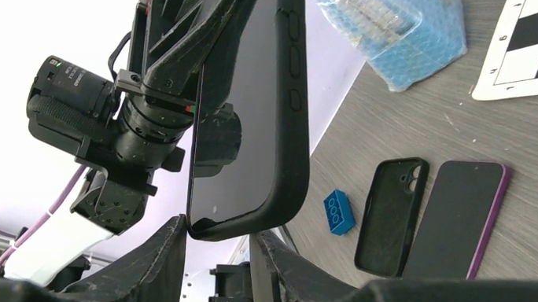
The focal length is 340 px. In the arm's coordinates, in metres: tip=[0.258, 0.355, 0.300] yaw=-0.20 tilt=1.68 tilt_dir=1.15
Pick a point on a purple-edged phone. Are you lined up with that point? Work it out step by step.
Purple-edged phone: pixel (472, 182)
Going straight down, the gripper lands at: (215, 225)
Error right in the image ≈ 0.031 m
Error up in the image ≈ 0.164 m
Image right, in the arm's axes = (cos(yaw), sin(yaw)) = (cos(-0.20), sin(-0.20)) = (0.980, -0.199)
Image up, in the arm's axes = (-sin(yaw), cos(yaw)) = (0.199, 0.980)
Move = error right * image right + error up * image up = 0.031 * (0.980, -0.199) + 0.164 * (0.199, 0.980) = (0.063, 0.155) m
New position = tip + move = (0.258, 0.355) + (0.063, 0.155) = (0.321, 0.510) m
Distance to move = sqrt(0.063^2 + 0.155^2) = 0.167 m
Lined up (within 0.02 m)? 0.167 >= 0.02, so no
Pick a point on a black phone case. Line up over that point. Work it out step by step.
Black phone case: pixel (393, 201)
Going straight down, the gripper lands at: (215, 225)
Error right in the image ≈ -0.050 m, after correcting for the viewing angle (in raw pixels, the point is right of the landing spot)
Error up in the image ≈ 0.222 m
Image right, in the arm's axes = (cos(yaw), sin(yaw)) = (cos(-0.20), sin(-0.20)) = (0.980, -0.199)
Image up, in the arm's axes = (-sin(yaw), cos(yaw)) = (0.199, 0.980)
Move = error right * image right + error up * image up = -0.050 * (0.980, -0.199) + 0.222 * (0.199, 0.980) = (-0.005, 0.228) m
New position = tip + move = (0.258, 0.355) + (-0.005, 0.228) = (0.253, 0.583) m
Distance to move = sqrt((-0.005)^2 + 0.228^2) = 0.228 m
Lined up already (within 0.02 m)? 0.228 >= 0.02, so no
